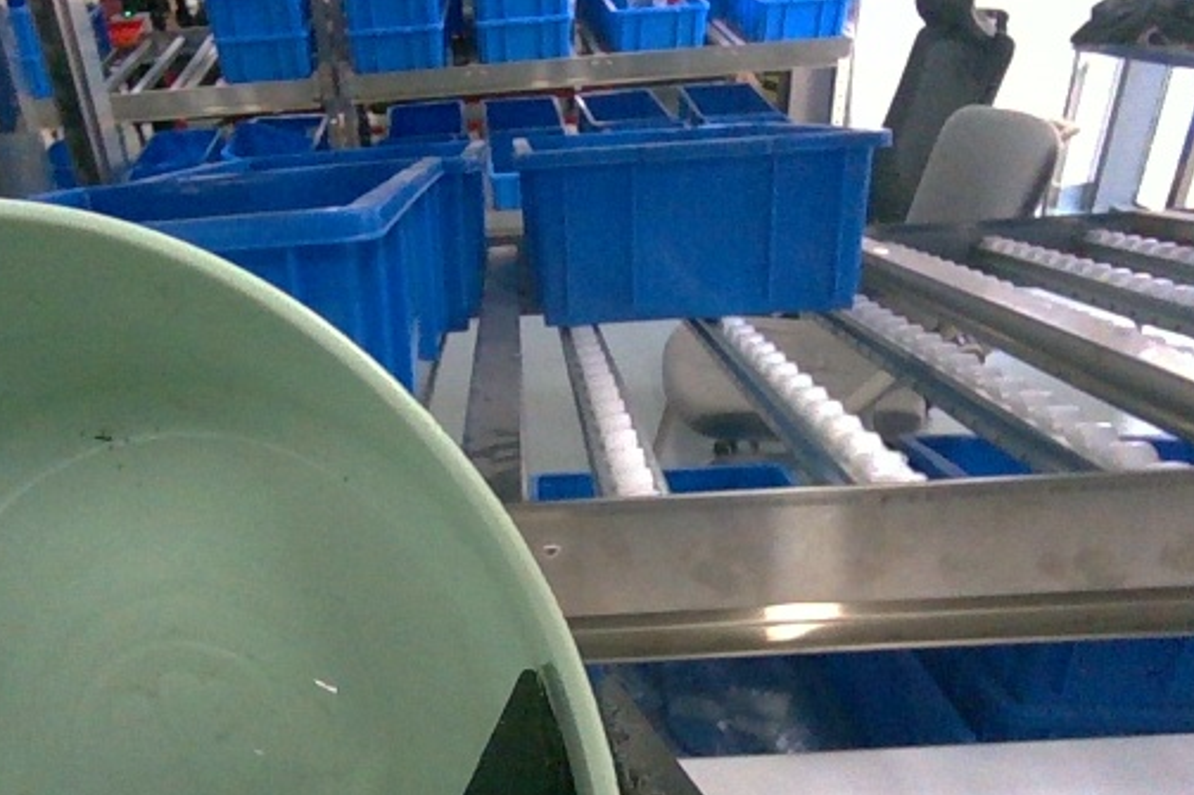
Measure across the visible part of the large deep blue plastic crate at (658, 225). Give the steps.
True size ≈ 33.1 cm
Endpoints: (525, 230), (862, 219)
Size in the image = √((862 − 525)² + (230 − 219)²) = 337 px
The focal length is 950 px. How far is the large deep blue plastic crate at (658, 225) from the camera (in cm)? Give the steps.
Depth = focal length × true size ÷ size in the image = 950 × 33.1 ÷ 337 = 93.3 cm
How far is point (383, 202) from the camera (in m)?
0.50
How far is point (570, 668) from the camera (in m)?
0.08
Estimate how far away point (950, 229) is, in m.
1.34
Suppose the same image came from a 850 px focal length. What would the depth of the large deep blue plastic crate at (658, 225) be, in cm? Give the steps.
Depth = focal length × true size ÷ size in the image = 850 × 33.1 ÷ 337 = 83.5 cm
